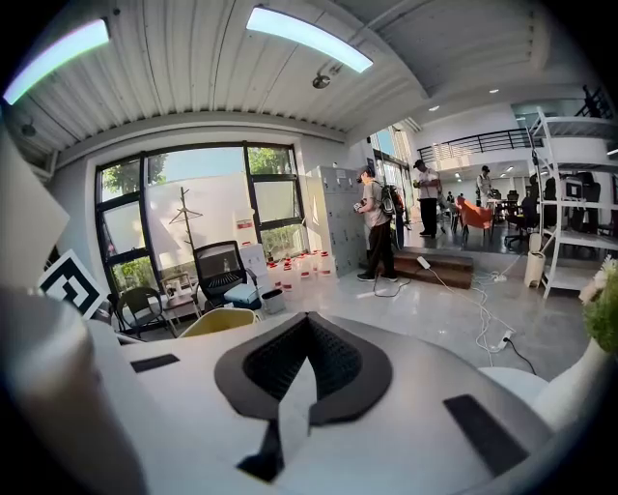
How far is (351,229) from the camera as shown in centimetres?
244.7

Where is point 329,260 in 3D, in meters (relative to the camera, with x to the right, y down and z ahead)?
(0.283, 0.243, 2.176)

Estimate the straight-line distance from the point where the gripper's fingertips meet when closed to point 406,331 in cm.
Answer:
142.5

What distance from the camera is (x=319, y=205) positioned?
2269 mm

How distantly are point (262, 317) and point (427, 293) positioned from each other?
1.971 m

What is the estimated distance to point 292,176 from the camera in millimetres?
2611

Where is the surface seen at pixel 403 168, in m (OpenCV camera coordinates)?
(3.358, -2.761, 4.450)

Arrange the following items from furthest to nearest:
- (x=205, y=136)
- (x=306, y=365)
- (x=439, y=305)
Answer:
(x=205, y=136) > (x=439, y=305) > (x=306, y=365)

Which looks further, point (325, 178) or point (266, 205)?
point (266, 205)

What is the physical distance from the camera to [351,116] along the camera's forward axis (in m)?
2.172

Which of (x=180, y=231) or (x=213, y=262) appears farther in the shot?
(x=180, y=231)

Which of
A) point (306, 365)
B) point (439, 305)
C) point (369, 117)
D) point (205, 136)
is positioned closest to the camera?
point (306, 365)

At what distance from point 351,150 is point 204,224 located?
11.204ft

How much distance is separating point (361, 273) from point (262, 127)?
2.917 m

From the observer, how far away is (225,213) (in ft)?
6.689

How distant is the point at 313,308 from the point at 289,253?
1364 mm

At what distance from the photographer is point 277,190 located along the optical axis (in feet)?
8.306

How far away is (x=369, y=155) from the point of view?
11.160 ft

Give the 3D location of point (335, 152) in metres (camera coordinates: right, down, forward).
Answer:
(0.523, -1.963, 2.784)

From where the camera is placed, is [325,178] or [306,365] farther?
[325,178]

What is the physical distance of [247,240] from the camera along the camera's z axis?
1.776 metres

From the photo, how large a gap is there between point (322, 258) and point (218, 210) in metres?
1.745

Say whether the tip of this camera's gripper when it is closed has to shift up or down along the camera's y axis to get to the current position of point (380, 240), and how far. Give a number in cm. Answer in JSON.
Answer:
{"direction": "up", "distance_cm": 10.9}

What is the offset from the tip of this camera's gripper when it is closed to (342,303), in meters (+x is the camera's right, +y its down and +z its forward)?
(0.383, 0.651, 1.552)

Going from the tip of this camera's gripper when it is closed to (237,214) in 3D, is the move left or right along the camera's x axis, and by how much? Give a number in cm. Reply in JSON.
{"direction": "left", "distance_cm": 91.8}

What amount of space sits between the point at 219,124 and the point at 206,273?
6.687 feet

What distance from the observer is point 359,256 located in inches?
101.72
